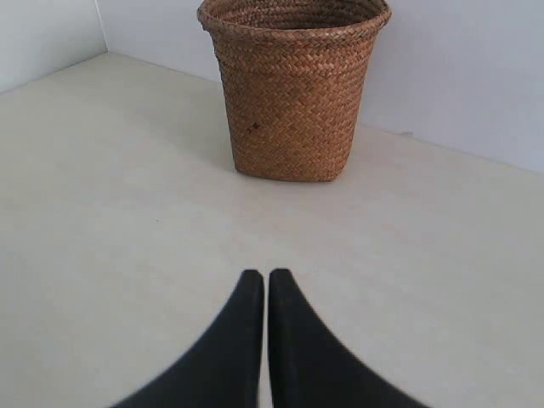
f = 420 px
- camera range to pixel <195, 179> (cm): 66.1
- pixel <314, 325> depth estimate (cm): 8.6
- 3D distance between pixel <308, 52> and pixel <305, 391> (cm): 47.6
